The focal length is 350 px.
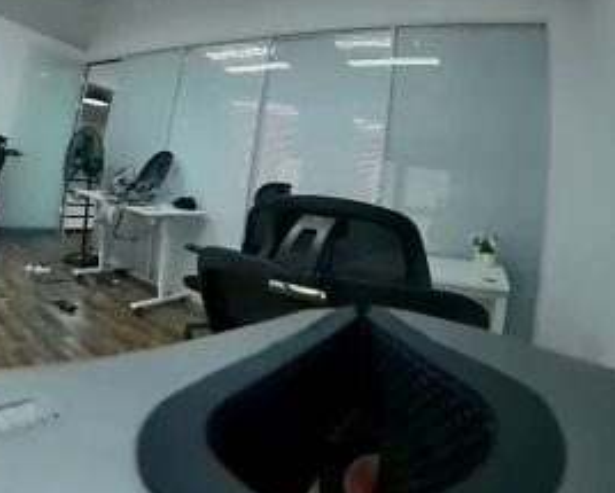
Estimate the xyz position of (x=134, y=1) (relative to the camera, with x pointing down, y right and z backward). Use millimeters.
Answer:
(-2758, -2228, -3358)

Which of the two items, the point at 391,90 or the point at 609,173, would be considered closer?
the point at 609,173

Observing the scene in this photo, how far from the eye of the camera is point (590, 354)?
1446 millimetres

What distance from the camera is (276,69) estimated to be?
8.245ft

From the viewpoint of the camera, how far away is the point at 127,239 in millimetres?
3354

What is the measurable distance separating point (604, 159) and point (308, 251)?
1.784 metres

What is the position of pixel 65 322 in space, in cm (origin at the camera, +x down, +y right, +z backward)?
(57.6, -161.6, -224.4)

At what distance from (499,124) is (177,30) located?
3128mm

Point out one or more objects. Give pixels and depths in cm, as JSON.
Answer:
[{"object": "desk", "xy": [460, 278], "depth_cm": 158.9}, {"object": "chair", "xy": [327, 255], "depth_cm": 51.5}]

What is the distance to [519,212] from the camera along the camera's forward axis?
6.037 ft

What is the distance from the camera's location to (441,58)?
1914mm

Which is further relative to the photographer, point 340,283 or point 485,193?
point 485,193

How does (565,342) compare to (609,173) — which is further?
(565,342)

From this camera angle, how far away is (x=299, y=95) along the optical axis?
8.019 feet

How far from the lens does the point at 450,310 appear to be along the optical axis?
0.462m

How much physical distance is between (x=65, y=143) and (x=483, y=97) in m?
4.709

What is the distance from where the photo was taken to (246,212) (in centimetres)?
277.3

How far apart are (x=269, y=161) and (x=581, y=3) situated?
250.0cm
